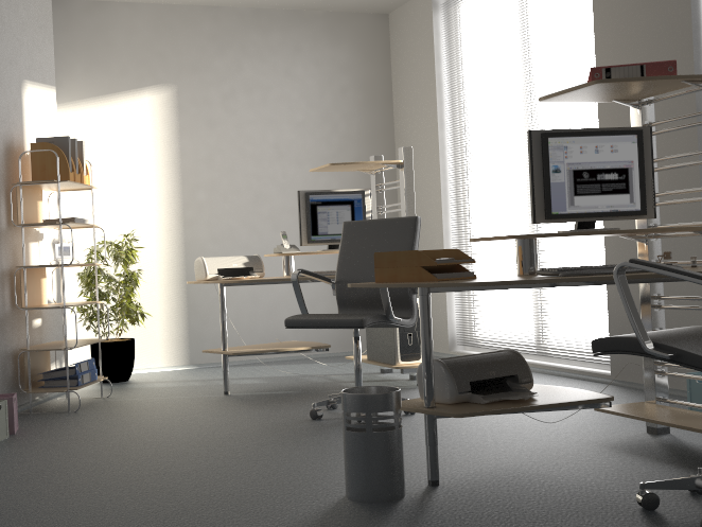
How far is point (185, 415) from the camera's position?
5217mm

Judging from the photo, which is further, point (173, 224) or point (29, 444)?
point (173, 224)

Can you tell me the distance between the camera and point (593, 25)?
234 inches

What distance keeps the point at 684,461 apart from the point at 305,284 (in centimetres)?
471

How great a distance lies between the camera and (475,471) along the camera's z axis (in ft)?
11.9

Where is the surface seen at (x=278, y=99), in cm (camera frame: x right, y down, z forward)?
(-62, -140, 796)

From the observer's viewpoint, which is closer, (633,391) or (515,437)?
(515,437)

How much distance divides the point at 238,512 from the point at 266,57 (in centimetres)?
546

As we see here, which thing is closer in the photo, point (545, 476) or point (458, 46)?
point (545, 476)

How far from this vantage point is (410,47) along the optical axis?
8019mm

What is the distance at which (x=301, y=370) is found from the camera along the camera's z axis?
7.15 m

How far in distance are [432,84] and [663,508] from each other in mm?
5194

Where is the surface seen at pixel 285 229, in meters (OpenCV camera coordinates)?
(-0.56, -0.29, 7.97)

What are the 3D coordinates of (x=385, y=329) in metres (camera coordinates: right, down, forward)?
(0.22, 0.43, 6.15)

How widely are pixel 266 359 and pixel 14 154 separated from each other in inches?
116

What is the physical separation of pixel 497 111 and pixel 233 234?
2350mm

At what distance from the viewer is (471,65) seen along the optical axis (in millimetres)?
7256

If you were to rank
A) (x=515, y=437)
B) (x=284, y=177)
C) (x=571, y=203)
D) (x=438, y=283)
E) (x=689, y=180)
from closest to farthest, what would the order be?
(x=438, y=283) < (x=571, y=203) < (x=515, y=437) < (x=689, y=180) < (x=284, y=177)

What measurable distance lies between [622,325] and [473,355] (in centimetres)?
229

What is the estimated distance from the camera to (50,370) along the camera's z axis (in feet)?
19.0

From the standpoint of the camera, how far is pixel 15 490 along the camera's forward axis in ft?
11.6

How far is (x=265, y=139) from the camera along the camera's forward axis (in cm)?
791

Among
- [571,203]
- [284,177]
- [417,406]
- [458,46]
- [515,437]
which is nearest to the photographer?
[417,406]
